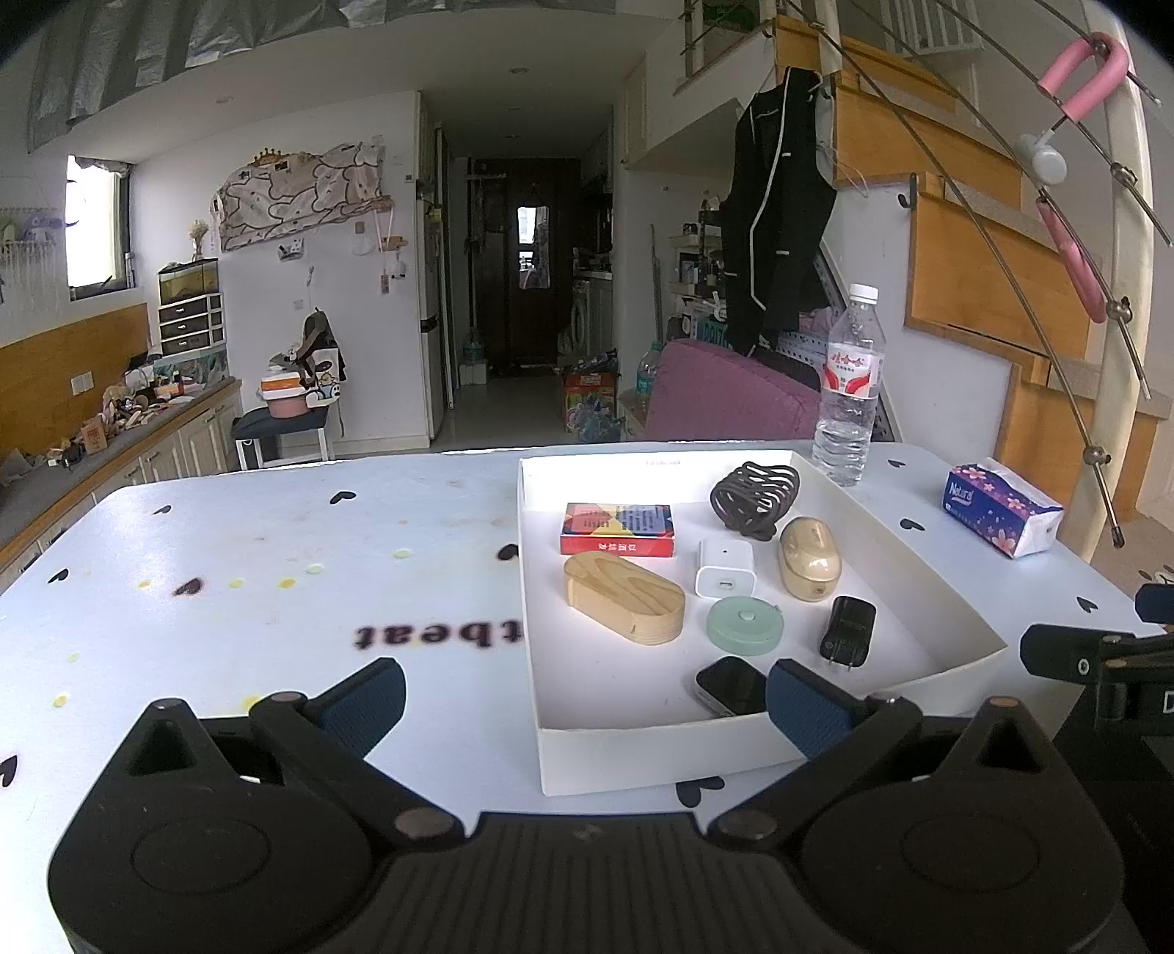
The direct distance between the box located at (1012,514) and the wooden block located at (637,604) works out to 0.39 m.
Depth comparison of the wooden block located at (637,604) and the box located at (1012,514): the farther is the box.
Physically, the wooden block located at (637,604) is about 0.09 m in length.
